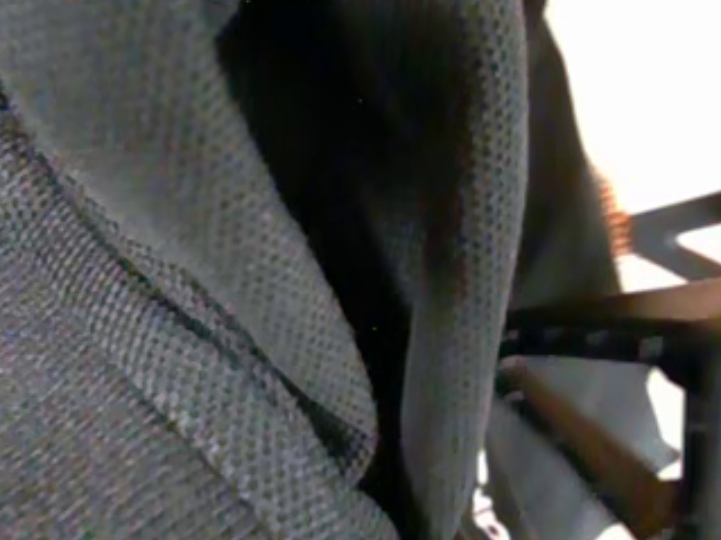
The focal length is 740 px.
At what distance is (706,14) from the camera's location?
230mm

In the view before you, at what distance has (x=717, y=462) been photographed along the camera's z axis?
0.112 meters

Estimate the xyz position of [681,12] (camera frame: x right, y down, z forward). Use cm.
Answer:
(10.1, -8.1, 22.7)

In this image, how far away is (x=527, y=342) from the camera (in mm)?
150

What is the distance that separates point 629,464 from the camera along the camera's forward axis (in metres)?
0.143

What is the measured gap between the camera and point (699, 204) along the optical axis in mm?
207

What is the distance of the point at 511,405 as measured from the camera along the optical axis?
0.160 m

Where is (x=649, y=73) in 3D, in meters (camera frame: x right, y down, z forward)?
(0.091, -0.062, 0.227)

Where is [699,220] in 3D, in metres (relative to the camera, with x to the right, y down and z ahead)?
(0.098, -0.014, 0.208)

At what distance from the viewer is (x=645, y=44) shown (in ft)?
0.737

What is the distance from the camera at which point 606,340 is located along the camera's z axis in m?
0.127

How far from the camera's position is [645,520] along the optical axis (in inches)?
5.18
